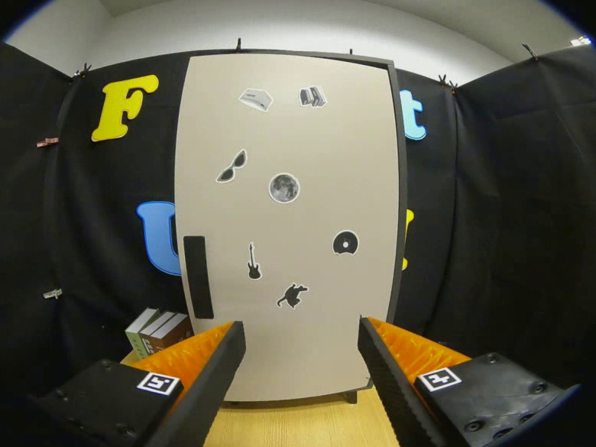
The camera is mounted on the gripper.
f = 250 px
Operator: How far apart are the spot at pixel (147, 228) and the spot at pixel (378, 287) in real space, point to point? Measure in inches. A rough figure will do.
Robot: About 31 in
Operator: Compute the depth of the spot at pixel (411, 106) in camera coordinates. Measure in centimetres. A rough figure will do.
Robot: About 94 cm
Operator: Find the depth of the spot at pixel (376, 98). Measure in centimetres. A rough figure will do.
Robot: About 38 cm
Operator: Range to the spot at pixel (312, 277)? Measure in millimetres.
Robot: About 394 mm
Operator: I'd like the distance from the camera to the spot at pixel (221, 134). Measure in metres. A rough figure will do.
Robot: About 0.33 m
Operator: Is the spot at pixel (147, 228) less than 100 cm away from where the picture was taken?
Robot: Yes
